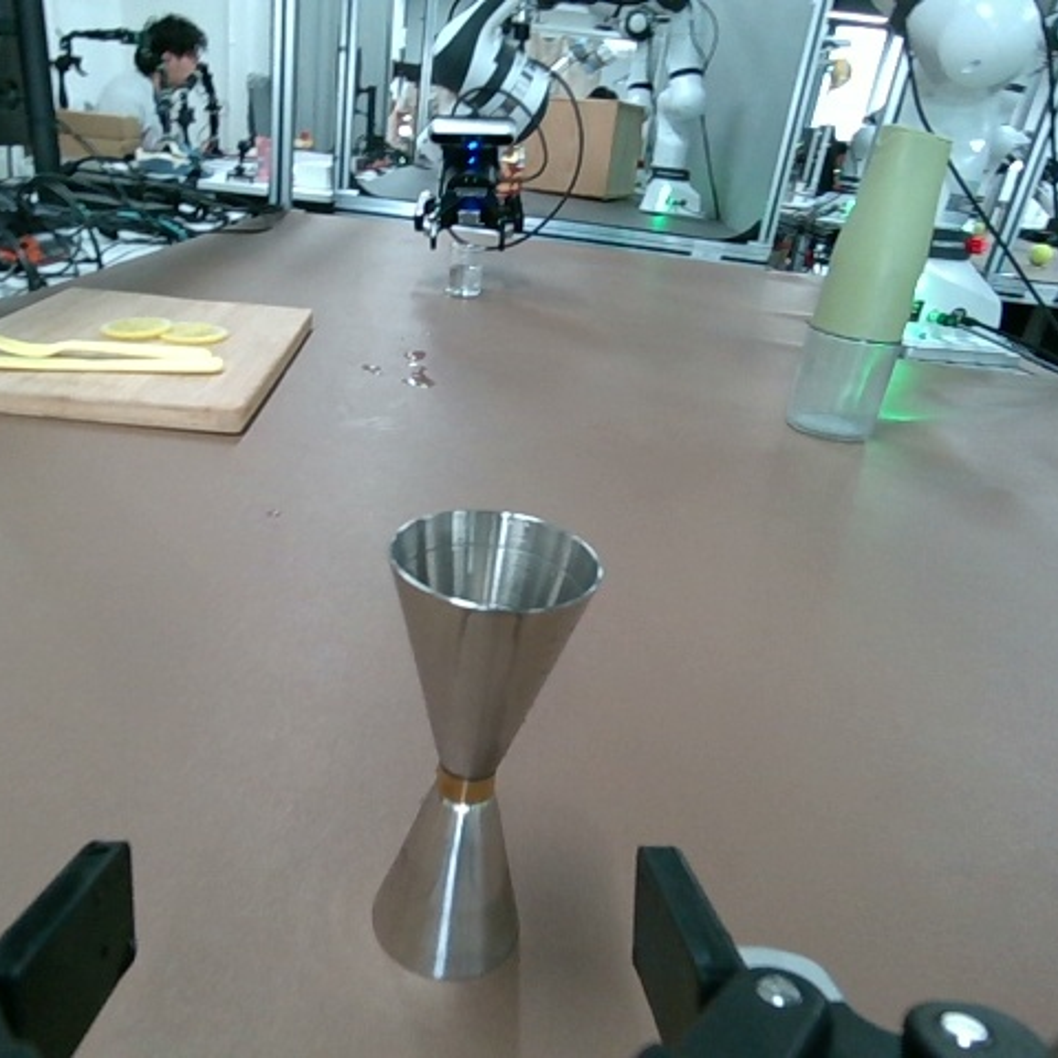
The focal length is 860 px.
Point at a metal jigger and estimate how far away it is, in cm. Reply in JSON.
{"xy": [494, 585], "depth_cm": 20.6}
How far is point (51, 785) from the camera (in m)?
0.267
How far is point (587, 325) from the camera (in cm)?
103.7
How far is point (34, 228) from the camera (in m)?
1.058
